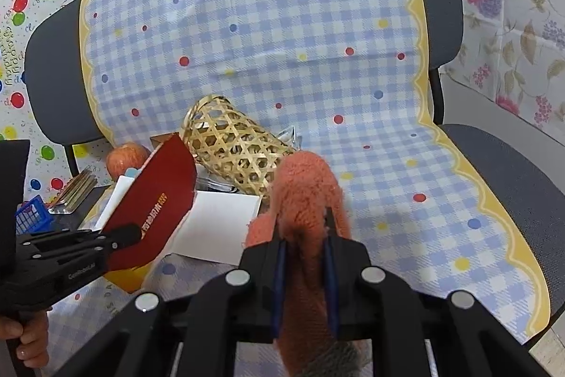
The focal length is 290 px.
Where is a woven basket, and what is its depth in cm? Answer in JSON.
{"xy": [236, 149], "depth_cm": 30.6}
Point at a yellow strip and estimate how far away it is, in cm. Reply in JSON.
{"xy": [519, 256], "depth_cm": 20.2}
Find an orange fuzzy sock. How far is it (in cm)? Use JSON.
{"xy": [320, 364], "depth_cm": 8.3}
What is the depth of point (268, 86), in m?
0.437
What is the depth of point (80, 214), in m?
0.383
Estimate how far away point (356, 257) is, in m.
0.087
